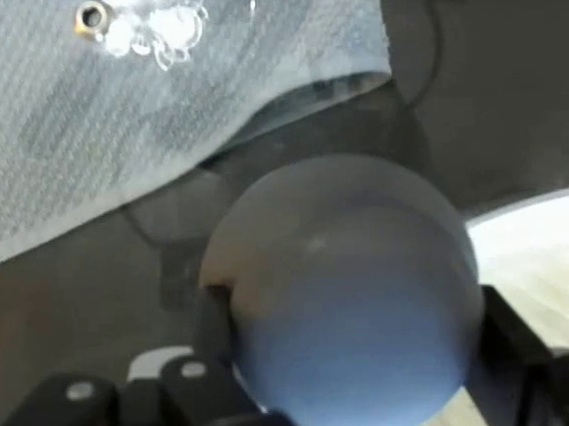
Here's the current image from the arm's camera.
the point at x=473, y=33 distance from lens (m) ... 0.284
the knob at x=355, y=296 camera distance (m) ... 0.145
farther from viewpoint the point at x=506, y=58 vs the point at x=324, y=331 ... point at x=506, y=58
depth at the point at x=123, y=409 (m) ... 0.118
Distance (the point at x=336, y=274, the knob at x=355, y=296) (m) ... 0.006
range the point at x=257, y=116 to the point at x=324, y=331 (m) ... 0.155
